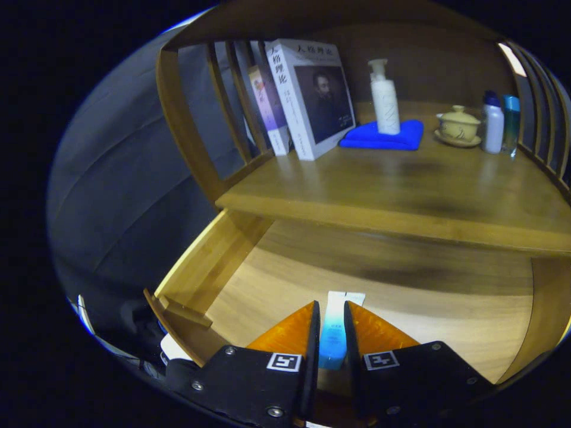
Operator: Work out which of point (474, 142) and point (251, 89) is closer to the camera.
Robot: Point (474, 142).
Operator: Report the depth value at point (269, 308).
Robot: 24.0 cm.
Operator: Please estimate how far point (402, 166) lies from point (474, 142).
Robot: 17.1 cm.
